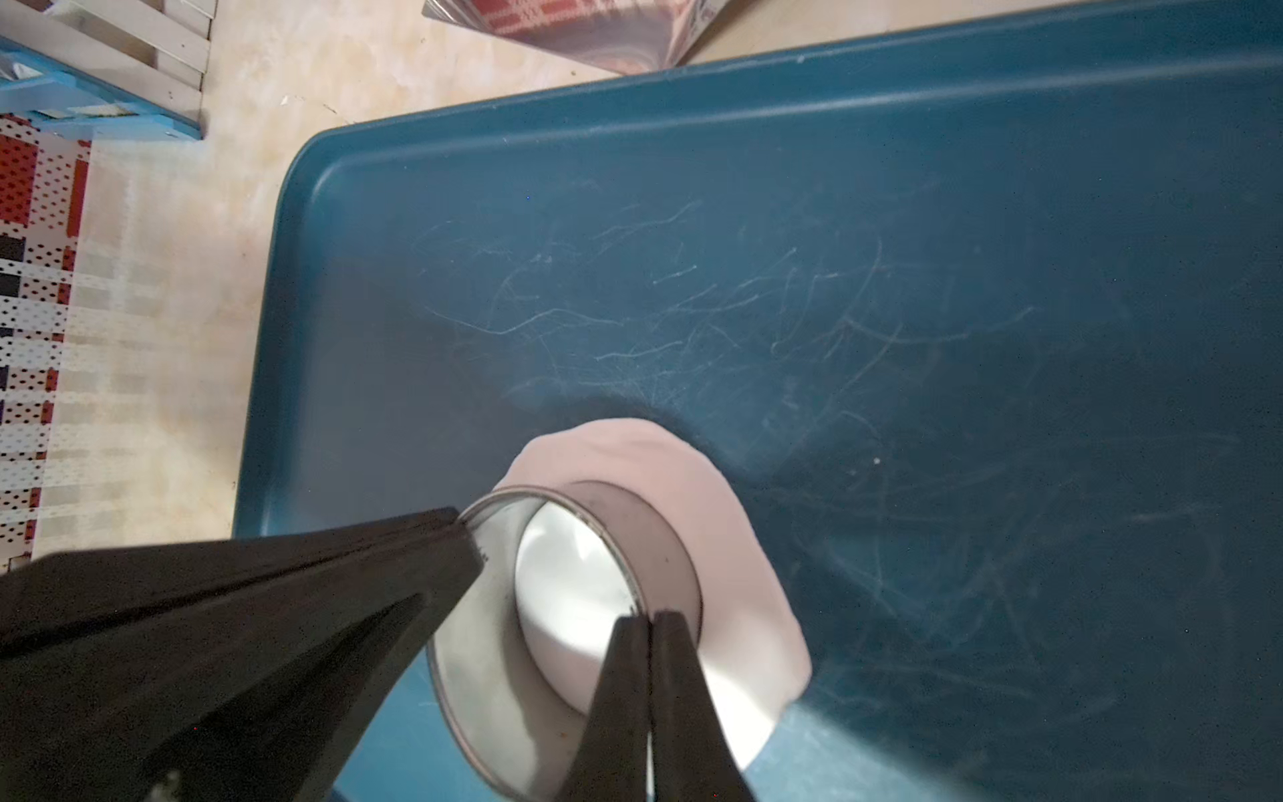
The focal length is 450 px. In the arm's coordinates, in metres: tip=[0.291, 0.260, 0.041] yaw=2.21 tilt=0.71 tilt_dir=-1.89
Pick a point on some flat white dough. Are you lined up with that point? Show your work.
Flat white dough: at (736, 555)
Spot straight below the gripper: (680, 618)
Gap right in the image ~ 0.012 m
Gap up in the image ~ 0.014 m
Image right, in the arm's axes = (cos(yaw), sin(yaw)) = (cos(2.21), sin(2.21)) = (-0.597, 0.803)
Image up, in the arm's axes = (-sin(yaw), cos(yaw)) = (-0.803, -0.597)
Move = gap right * image right + gap up * image up = 0.012 * (-0.597, 0.803) + 0.014 * (-0.803, -0.597) = (-0.018, 0.001) m
New position = tip + move = (0.291, 0.260) + (-0.018, 0.001) = (0.273, 0.261) m
Length of the move = sqrt((-0.018)**2 + 0.001**2) = 0.018 m
Lined up (within 0.02 m)? 0.018 < 0.02, so yes
